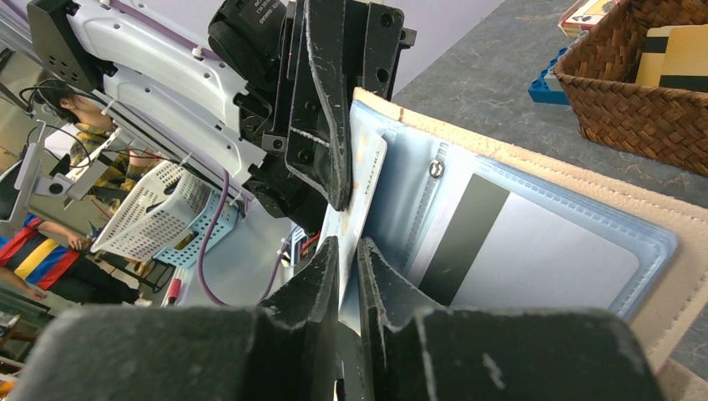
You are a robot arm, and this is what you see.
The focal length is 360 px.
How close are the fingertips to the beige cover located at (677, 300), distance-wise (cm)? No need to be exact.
10 centimeters

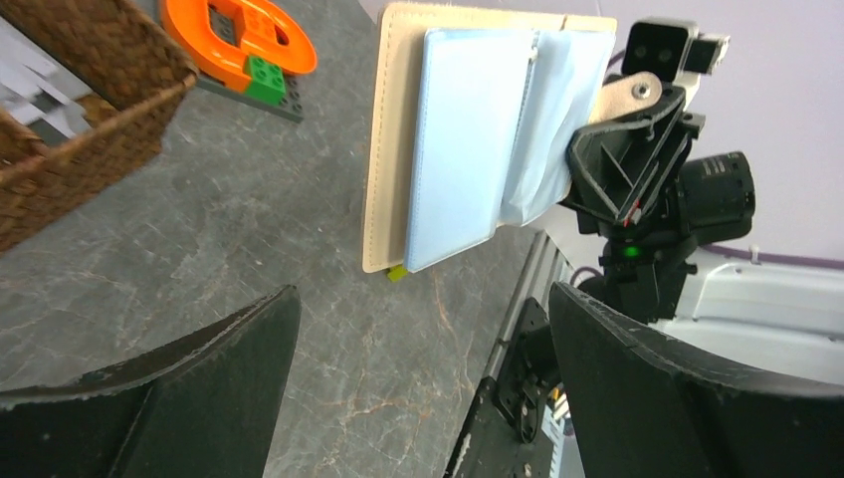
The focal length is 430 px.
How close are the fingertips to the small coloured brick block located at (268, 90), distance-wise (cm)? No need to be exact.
31 centimeters

